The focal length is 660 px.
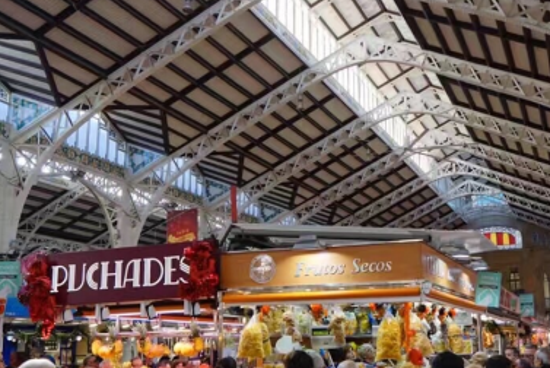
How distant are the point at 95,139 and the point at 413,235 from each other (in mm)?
15293

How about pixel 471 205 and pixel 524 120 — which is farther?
pixel 471 205

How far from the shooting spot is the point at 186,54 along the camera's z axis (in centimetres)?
1724

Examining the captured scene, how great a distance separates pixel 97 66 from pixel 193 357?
753cm

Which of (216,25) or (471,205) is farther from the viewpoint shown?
(471,205)

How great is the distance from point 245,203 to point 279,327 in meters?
16.5

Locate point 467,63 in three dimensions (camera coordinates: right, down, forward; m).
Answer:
(4.64, -2.90, 15.63)

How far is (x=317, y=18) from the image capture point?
64.5 ft

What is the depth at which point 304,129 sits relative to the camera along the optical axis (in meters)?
22.9

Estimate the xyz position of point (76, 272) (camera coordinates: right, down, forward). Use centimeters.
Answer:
(-267, 121, 942)

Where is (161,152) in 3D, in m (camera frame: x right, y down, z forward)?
(-3.65, -1.01, 22.30)

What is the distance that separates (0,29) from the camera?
14917 mm

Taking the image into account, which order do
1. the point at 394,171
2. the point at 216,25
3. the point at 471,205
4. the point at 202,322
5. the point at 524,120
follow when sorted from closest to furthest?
the point at 202,322
the point at 216,25
the point at 524,120
the point at 394,171
the point at 471,205

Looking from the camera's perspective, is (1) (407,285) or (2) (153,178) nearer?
(1) (407,285)

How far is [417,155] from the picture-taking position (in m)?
30.1

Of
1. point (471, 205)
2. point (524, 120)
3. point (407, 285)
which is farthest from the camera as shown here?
point (471, 205)

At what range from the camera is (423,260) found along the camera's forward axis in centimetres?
742

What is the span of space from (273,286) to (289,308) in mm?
1156

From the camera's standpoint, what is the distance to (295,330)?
8.77m

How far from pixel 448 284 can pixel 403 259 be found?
5.12 feet

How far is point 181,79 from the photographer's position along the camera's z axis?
716 inches

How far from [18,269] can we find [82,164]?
5.99m

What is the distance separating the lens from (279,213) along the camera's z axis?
29.7 meters
